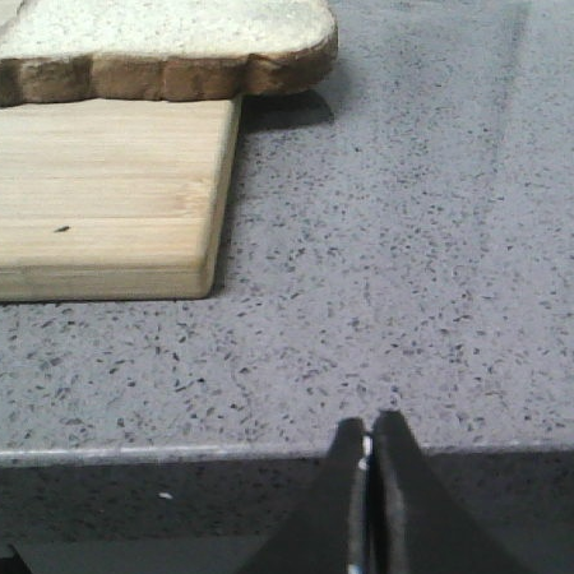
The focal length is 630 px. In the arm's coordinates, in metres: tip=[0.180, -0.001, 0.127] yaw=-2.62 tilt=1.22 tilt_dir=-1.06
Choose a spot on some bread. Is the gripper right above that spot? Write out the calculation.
Bread: at (65, 50)
Going straight down, the gripper lands at: (380, 542)
Error right in the image ≈ -0.117 m
Error up in the image ≈ 0.177 m
Image right, in the arm's axes = (cos(yaw), sin(yaw)) = (cos(-2.62), sin(-2.62)) = (-0.867, -0.498)
Image up, in the arm's axes = (-sin(yaw), cos(yaw)) = (0.498, -0.867)
Move = error right * image right + error up * image up = -0.117 * (-0.867, -0.498) + 0.177 * (0.498, -0.867) = (0.190, -0.095) m
Target = tip + move = (0.180, -0.001) + (0.190, -0.095) = (0.370, -0.096) m
Distance to move = sqrt(0.190^2 + (-0.095)^2) = 0.212 m
Lined up (within 0.02 m)? 0.212 >= 0.02, so no
